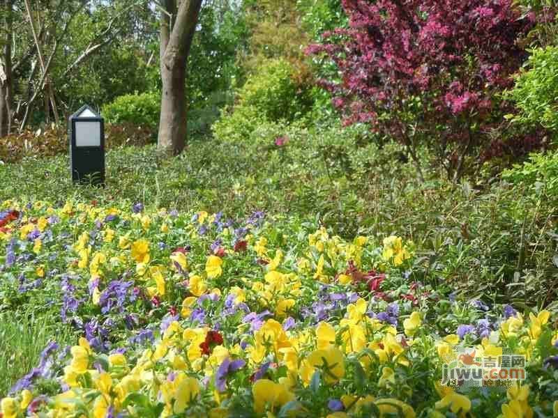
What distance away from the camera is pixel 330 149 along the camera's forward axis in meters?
6.72

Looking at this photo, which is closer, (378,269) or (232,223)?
(378,269)

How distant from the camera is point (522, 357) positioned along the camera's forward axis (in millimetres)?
1849

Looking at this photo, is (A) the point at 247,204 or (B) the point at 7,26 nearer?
(A) the point at 247,204

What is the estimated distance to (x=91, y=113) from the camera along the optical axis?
21.9 ft

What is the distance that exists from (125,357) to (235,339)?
0.35m

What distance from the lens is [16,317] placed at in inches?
115

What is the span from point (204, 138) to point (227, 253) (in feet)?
37.0

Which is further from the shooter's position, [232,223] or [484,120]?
[484,120]

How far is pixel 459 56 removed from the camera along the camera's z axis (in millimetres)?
5613

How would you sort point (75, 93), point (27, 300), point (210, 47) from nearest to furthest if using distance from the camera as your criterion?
1. point (27, 300)
2. point (75, 93)
3. point (210, 47)

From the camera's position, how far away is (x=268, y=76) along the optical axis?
47.7 ft

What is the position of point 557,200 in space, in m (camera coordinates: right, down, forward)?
(1.48, -0.05, 3.83)

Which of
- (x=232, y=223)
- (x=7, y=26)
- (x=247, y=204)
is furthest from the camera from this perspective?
(x=7, y=26)

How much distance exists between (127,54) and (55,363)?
18.6 meters

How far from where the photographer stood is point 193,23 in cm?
909

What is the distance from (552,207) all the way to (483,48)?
7.03 ft

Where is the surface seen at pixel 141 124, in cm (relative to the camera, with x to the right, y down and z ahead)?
(-314, -193, 1647)

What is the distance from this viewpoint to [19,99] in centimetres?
1368

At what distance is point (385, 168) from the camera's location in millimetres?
6324

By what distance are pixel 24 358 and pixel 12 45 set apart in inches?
473

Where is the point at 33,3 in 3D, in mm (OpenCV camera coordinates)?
(-4520, -3800, 13336)

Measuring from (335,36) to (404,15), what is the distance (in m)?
5.38
